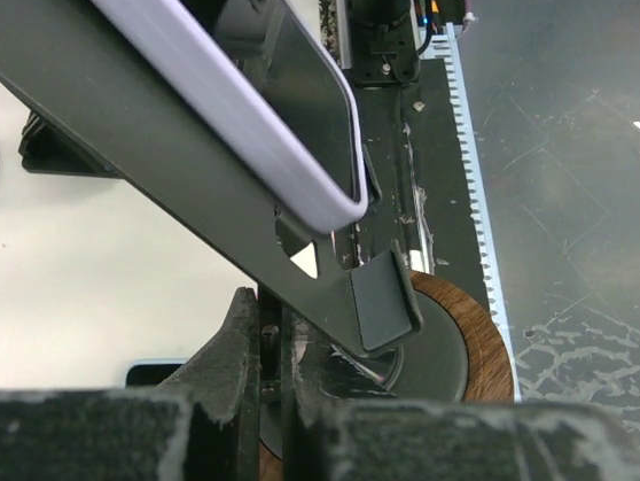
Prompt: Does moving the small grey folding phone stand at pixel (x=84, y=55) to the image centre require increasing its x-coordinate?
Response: Yes.

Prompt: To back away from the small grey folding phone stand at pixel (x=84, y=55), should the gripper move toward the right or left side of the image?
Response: Right.

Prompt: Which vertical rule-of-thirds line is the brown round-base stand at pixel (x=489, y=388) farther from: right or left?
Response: Left.

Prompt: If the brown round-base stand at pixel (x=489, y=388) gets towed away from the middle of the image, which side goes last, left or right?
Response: Left.

